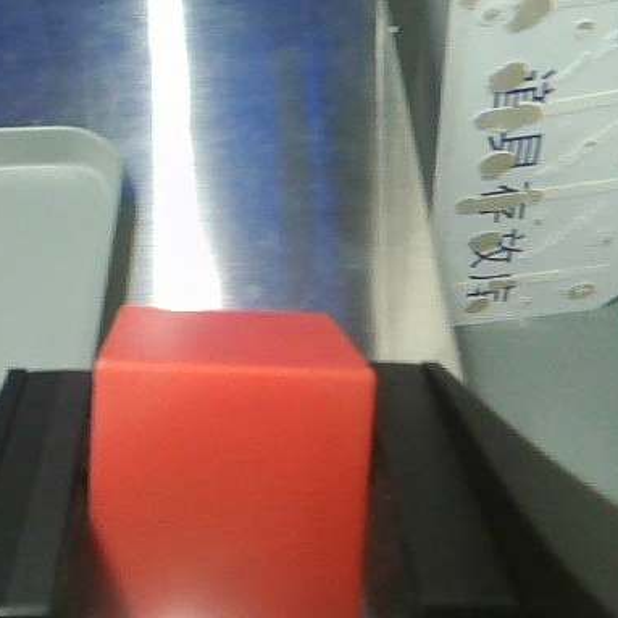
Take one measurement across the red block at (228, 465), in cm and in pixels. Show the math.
True span ≈ 3.3 cm
Endpoints: (92, 460), (366, 471)
Apparent span = √((366 - 92)² + (471 - 460)²) = 274 px
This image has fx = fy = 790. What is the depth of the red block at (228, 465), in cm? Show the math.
Distance from the camera = focal length · true span / apparent span = 790 · 3.3 / 274 = 9.5 cm
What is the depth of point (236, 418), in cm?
9.4
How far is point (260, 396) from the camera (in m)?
0.09
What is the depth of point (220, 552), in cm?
9.6
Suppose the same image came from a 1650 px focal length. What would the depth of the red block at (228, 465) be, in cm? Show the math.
Distance from the camera = focal length · true span / apparent span = 1650 · 3.3 / 274 = 19.9 cm
